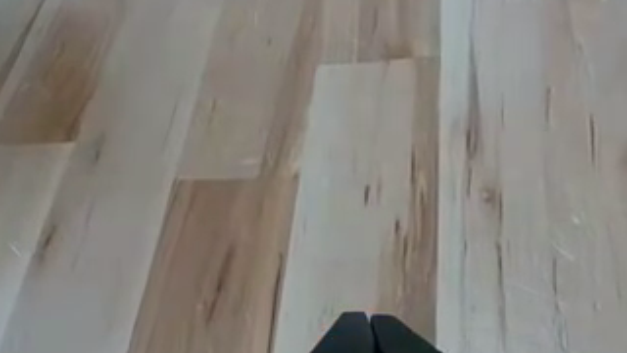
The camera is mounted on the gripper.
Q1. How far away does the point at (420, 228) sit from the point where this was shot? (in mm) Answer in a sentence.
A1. The point at (420, 228) lies at roughly 188 mm from the camera.

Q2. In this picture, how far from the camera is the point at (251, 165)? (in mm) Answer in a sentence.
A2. The point at (251, 165) lies at roughly 216 mm from the camera.

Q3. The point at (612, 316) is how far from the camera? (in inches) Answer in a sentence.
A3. The depth of the point at (612, 316) is 6.3 in.

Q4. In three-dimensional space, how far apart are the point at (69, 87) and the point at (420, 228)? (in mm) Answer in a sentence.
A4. The direct distance between the point at (69, 87) and the point at (420, 228) works out to 159 mm.

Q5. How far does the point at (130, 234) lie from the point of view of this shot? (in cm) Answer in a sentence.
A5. In camera coordinates, the point at (130, 234) has a depth of 21.0 cm.

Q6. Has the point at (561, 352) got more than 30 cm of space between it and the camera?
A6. no

